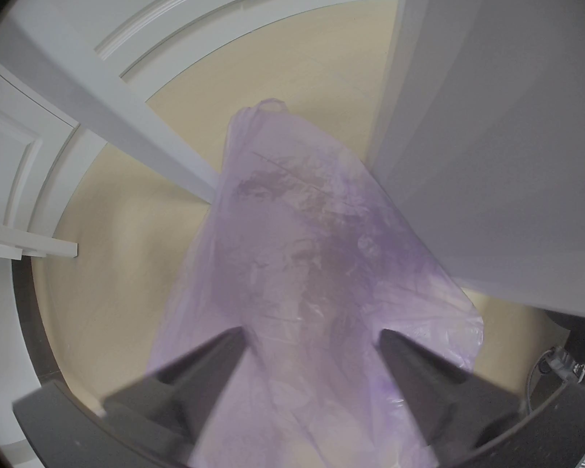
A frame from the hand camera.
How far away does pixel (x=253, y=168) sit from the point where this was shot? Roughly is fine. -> 23 cm
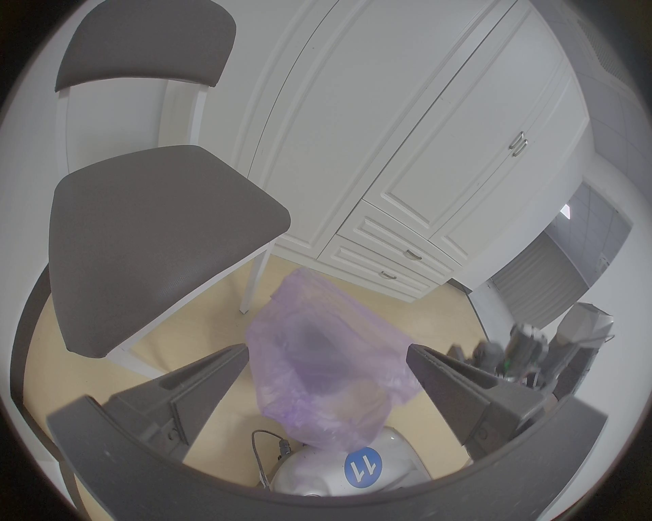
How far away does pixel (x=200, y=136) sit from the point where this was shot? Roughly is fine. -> 43 cm
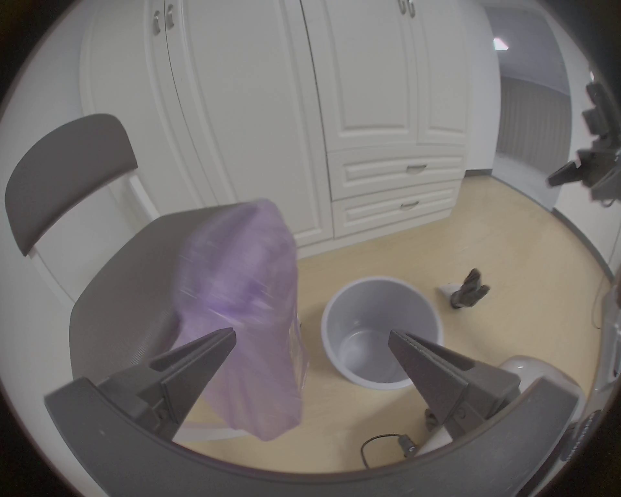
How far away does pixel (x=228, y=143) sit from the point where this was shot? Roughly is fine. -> 42 cm
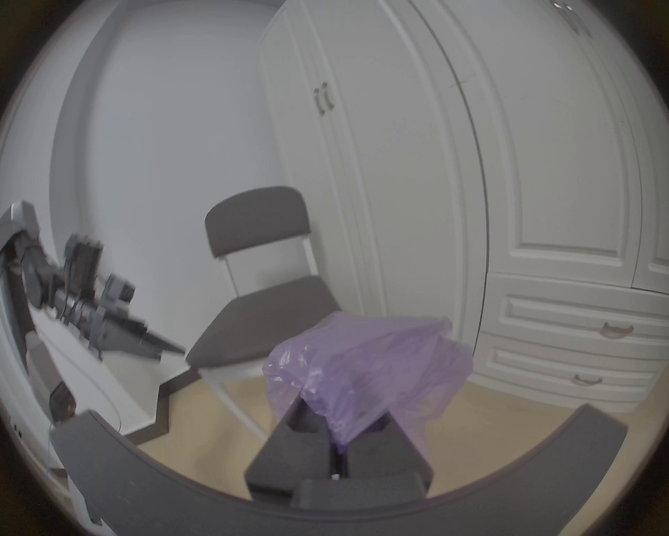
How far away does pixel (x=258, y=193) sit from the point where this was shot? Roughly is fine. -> 59 cm
